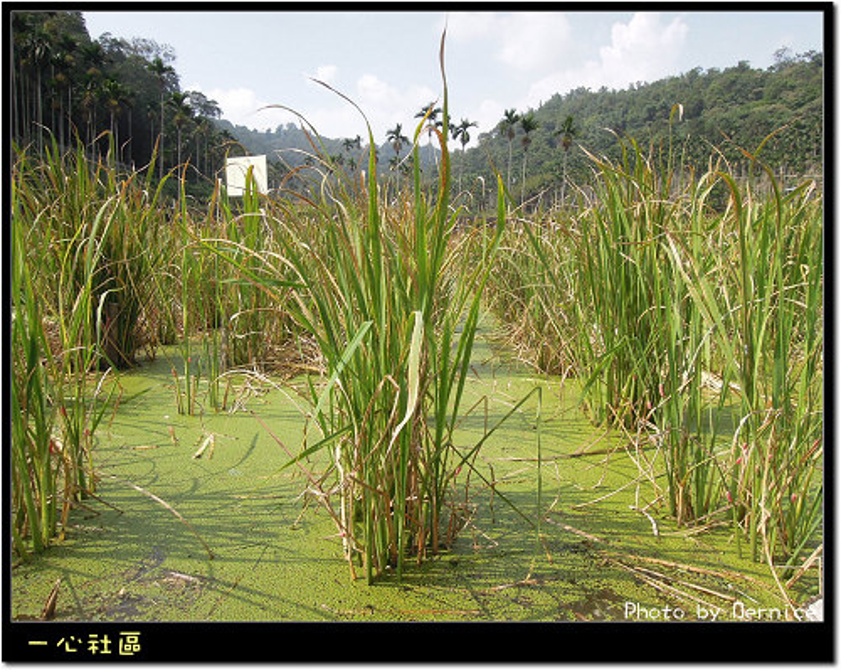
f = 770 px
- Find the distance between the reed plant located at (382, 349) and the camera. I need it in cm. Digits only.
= 231
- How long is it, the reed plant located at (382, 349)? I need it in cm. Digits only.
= 165
